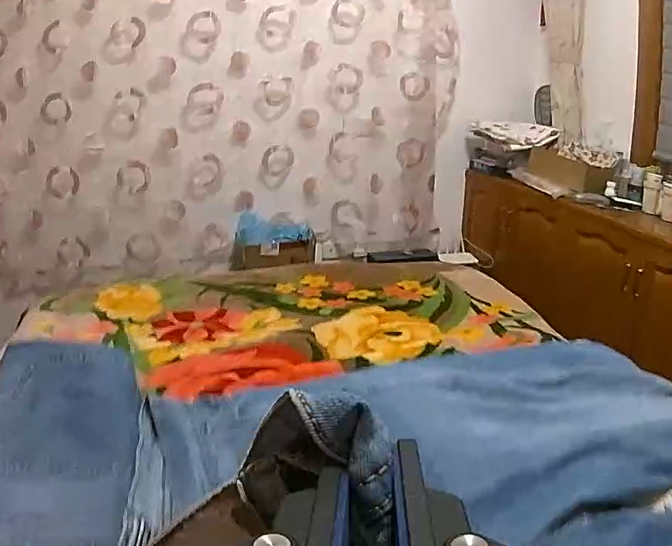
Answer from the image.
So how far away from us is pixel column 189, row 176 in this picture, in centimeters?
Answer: The depth is 193.0 centimeters.
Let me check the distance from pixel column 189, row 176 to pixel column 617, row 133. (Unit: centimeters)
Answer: Around 183.5 centimeters.
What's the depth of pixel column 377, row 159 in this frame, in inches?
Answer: About 83.3 inches from the camera.
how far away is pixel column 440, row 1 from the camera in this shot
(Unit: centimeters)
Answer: Maybe 195.5 centimeters.
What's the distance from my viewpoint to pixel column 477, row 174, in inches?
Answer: About 86.9 inches from the camera.
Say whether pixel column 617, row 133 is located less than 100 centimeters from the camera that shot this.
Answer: no
